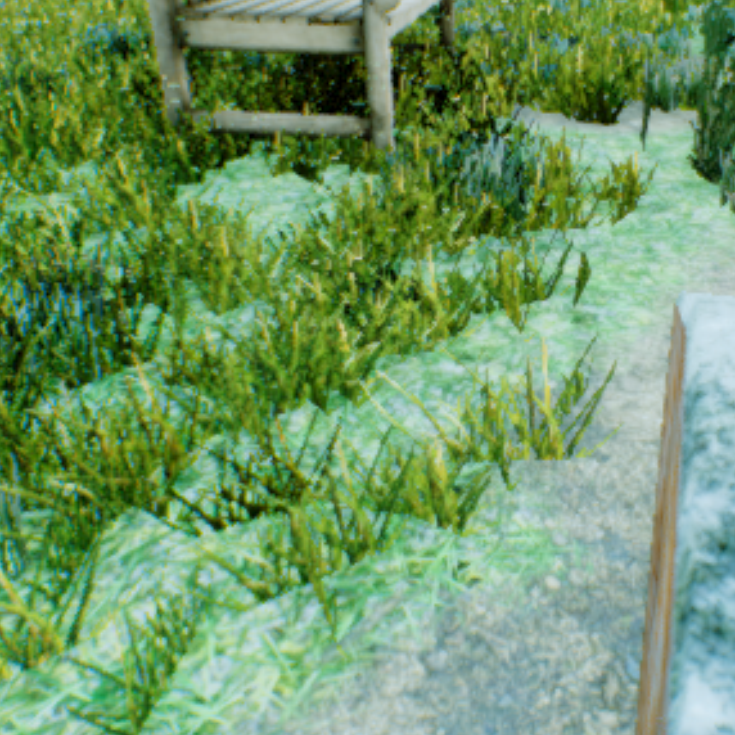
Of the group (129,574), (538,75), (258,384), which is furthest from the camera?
(538,75)

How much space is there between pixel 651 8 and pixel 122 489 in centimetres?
580

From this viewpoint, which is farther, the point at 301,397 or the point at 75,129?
the point at 75,129

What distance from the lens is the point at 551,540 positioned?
1478mm

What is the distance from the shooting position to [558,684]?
123 cm

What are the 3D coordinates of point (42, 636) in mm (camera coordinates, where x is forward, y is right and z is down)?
(1384, -451, 381)

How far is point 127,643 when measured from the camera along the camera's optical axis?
1.41 m

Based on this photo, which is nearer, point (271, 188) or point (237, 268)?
point (237, 268)

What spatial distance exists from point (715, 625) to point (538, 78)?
13.5ft

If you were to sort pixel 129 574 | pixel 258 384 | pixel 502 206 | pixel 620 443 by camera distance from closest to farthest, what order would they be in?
pixel 129 574 → pixel 620 443 → pixel 258 384 → pixel 502 206

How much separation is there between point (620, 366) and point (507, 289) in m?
0.41

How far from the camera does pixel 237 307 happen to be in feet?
7.69

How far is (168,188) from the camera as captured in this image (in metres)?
3.03

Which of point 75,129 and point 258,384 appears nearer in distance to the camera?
point 258,384

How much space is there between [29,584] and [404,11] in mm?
2591

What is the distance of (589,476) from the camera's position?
5.28ft

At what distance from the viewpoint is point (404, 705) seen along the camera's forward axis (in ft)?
4.09

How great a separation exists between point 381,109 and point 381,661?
7.61 ft

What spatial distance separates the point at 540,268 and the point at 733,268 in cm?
65

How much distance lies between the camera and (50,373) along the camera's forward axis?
201cm

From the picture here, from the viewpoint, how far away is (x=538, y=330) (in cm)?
212

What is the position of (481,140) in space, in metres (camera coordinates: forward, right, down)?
(3.18, 0.46, -0.91)

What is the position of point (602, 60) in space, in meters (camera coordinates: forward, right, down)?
(4.12, 1.26, -1.65)
